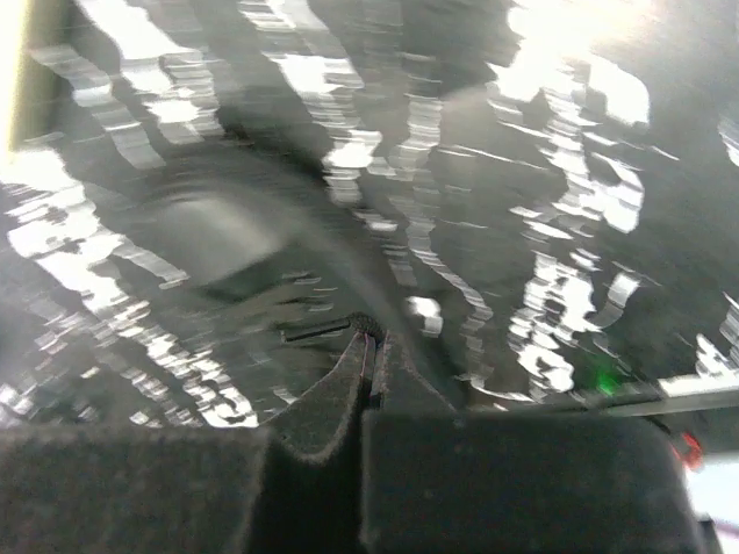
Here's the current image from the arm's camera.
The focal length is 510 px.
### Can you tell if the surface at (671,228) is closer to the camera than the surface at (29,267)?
Yes

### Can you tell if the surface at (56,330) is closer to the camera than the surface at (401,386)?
No

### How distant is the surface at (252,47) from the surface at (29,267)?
About 0.208 metres

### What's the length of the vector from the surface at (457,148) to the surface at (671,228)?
About 0.110 metres

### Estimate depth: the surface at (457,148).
About 0.221 metres

